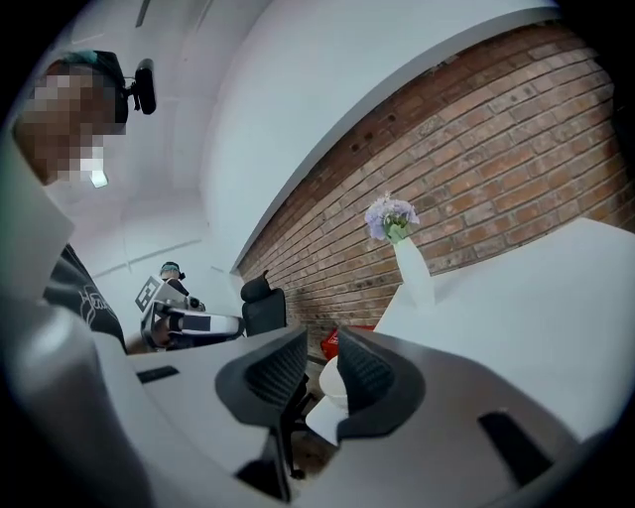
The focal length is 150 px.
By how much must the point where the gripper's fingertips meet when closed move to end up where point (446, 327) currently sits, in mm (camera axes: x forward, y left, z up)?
(157, -304, -119)

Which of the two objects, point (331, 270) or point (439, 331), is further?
point (331, 270)

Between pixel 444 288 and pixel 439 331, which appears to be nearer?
pixel 439 331

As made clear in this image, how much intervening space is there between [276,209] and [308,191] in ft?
0.925

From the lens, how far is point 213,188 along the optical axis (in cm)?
161.7

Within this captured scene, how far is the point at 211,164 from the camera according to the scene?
1488 millimetres

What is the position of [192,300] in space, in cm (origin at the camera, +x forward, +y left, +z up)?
(20.3, 21.1, -7.8)

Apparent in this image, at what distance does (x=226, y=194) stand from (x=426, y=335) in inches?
70.38

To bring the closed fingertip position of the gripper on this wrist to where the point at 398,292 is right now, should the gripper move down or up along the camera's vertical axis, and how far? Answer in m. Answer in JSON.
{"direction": "down", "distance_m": 0.105}

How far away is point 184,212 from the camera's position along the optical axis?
80.34 inches

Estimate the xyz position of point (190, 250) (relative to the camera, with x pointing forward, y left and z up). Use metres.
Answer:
(1.981, 2.049, 0.055)

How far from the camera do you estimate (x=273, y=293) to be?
0.925 meters

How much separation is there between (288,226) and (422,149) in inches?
35.00

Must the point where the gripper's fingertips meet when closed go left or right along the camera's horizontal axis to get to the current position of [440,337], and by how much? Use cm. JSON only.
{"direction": "right", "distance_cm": 27.5}

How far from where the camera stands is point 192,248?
6.597 ft

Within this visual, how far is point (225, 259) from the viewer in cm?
206.5

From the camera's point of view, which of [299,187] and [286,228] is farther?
[286,228]

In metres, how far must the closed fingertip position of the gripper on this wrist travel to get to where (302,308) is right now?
1.246

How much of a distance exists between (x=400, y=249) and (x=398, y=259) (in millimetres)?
33

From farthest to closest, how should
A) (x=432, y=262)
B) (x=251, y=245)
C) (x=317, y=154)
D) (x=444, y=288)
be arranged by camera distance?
1. (x=251, y=245)
2. (x=317, y=154)
3. (x=432, y=262)
4. (x=444, y=288)

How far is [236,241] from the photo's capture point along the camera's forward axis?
147.7cm

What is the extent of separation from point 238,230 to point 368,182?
1252 millimetres

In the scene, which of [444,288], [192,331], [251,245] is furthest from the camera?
[251,245]

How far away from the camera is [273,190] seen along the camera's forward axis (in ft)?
2.658

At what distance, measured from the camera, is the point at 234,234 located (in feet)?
4.823

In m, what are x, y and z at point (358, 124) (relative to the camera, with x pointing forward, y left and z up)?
(0.520, -0.173, 0.563)

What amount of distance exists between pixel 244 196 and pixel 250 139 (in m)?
0.434
